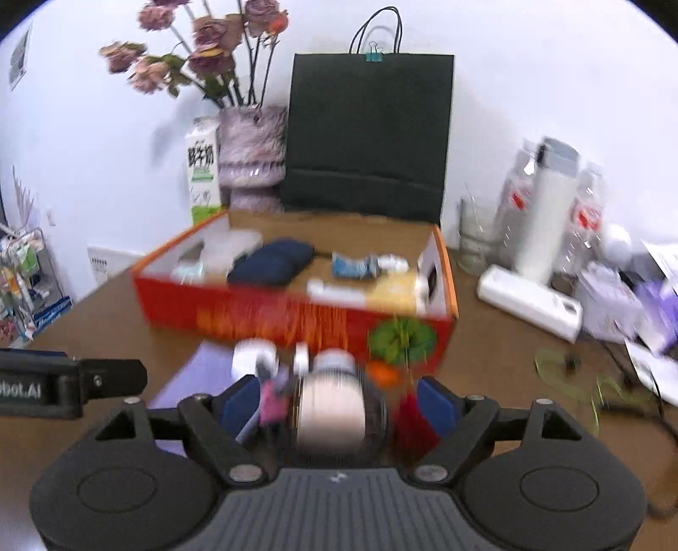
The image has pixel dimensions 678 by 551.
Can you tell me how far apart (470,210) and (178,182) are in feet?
2.21

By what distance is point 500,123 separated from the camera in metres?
0.42

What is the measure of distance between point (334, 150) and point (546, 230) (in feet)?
1.07

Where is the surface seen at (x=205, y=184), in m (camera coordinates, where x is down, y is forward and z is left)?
(-0.234, 0.538, 0.261)

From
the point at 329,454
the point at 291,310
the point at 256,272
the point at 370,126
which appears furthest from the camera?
the point at 370,126

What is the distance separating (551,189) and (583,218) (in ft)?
0.49

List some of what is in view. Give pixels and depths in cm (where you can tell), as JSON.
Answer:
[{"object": "red cardboard box", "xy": [297, 314], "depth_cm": 26.1}, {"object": "black paper bag", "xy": [369, 132], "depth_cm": 40.6}, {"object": "pale roll", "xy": [331, 407], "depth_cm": 19.7}, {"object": "glass", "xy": [475, 237]}, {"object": "dark blue pouch", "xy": [271, 263], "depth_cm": 38.4}, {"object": "blue packet", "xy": [352, 267], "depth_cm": 41.9}]

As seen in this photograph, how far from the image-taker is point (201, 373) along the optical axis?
0.840ft

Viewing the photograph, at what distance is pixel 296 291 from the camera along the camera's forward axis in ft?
1.27

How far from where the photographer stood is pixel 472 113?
0.42 meters

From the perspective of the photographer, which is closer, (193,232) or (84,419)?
(84,419)

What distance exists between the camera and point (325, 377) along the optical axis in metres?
0.22

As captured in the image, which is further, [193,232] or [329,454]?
[193,232]

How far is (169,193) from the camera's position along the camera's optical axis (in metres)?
0.70

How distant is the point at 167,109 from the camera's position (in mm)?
576

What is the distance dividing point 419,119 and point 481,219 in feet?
0.57

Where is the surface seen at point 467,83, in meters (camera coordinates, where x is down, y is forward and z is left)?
(-0.370, 0.399, -0.211)

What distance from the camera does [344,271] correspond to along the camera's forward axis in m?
0.41
